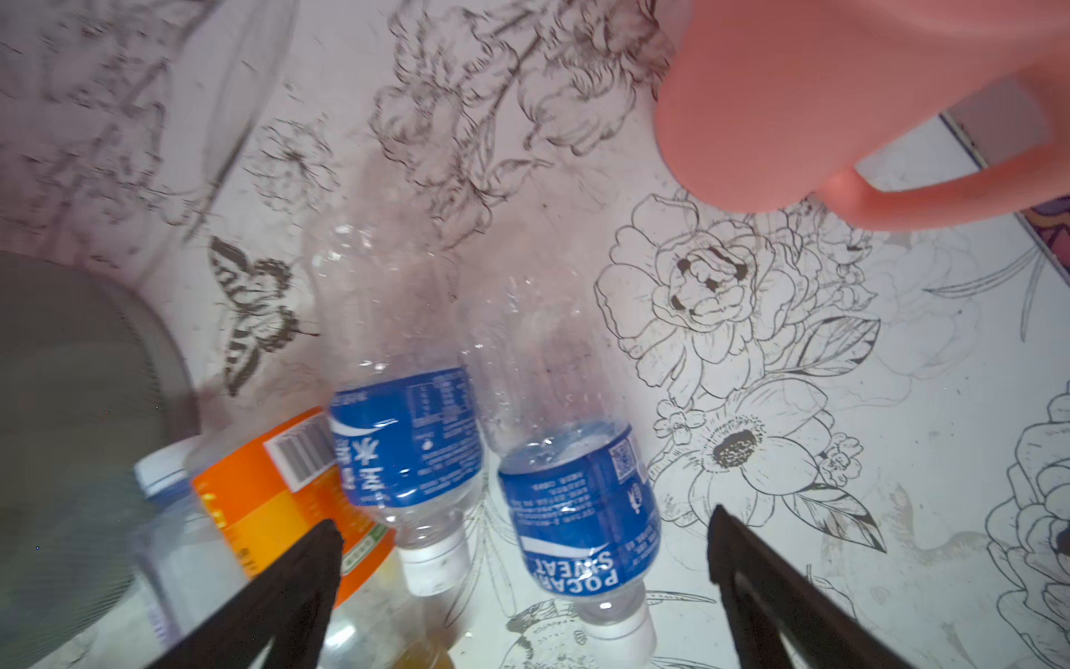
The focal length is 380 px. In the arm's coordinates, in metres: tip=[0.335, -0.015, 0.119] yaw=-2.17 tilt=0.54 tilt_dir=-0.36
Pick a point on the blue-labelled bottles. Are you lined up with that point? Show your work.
Blue-labelled bottles: pixel (579, 509)
Spot straight below the gripper: (546, 477)
Offset right in the picture: about 0.012 m
Offset up in the picture: about -0.011 m
Picture right, in the arm's axes = (cos(yaw), sin(yaw)) = (cos(-2.17), sin(-2.17)) = (-0.564, -0.826)
Picture up, in the arm's axes = (-sin(yaw), cos(yaw)) = (0.826, -0.564)
Move = offset right * picture right + offset up * picture up = 0.012 * (-0.564, -0.826) + (-0.011) * (0.826, -0.564) = (-0.016, -0.004) m
Target = tip + move = (0.335, -0.015) + (-0.016, -0.004) = (0.319, -0.019) m
Distance to move = sqrt((-0.016)^2 + (-0.004)^2) = 0.016 m
Lined up (within 0.02 m)? 0.016 < 0.02, so yes
